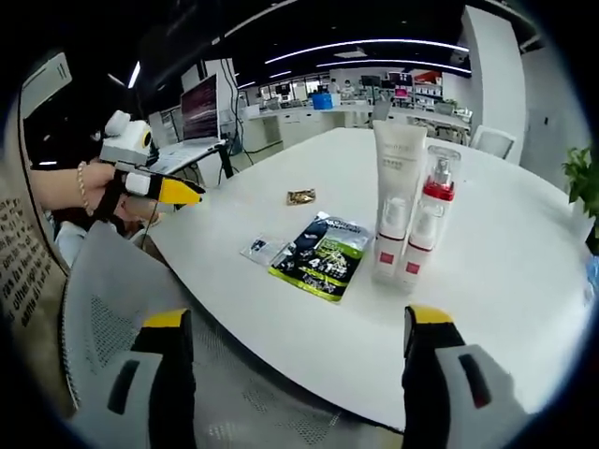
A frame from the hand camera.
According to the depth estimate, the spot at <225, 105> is 320 centimeters from the camera.
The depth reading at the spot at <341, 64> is 413 centimeters.
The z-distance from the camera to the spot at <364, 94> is 423 centimeters.
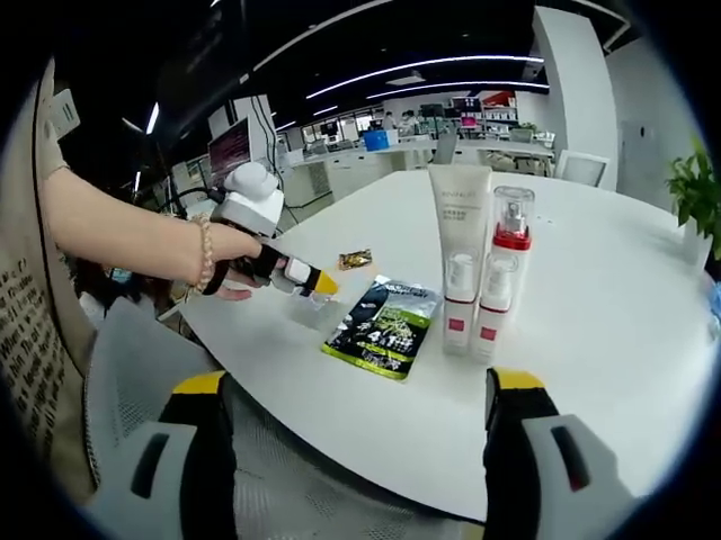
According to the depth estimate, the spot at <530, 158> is 263 centimeters from the camera.
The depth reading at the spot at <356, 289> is 38 centimeters.
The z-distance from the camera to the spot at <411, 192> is 77 centimeters.
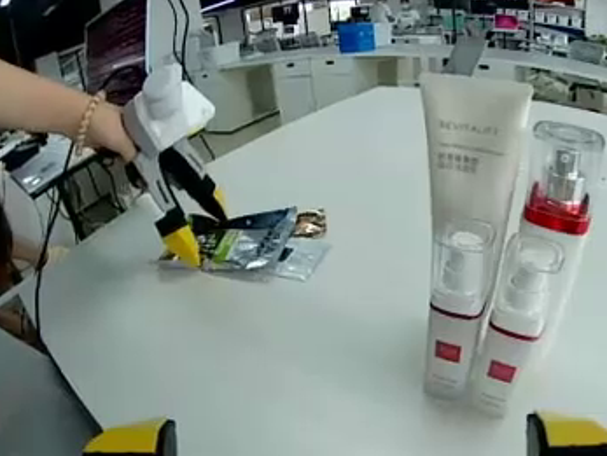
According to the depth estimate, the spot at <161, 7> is 331 centimeters from the camera.
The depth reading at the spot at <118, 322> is 34 centimeters.
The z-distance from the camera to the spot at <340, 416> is 21 centimeters.
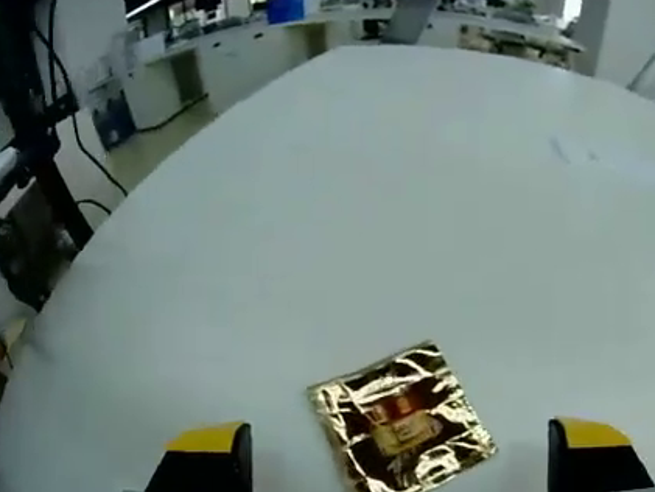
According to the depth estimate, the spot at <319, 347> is 16 centimeters from the camera.
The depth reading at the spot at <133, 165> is 220 centimeters.
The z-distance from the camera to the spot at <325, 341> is 16 centimeters.
